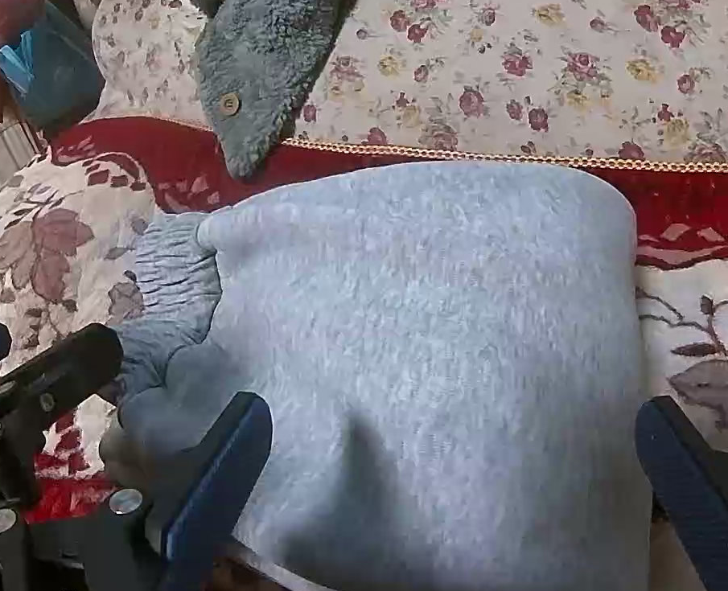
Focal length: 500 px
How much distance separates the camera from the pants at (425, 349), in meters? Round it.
0.16 meters.

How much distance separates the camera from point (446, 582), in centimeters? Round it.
12 centimeters.

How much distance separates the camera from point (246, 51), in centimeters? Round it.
53 centimeters.

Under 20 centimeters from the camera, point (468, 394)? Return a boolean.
True

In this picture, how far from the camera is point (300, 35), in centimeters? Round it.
50 centimeters.

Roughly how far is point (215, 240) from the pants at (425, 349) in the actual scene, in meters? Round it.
0.12 meters.

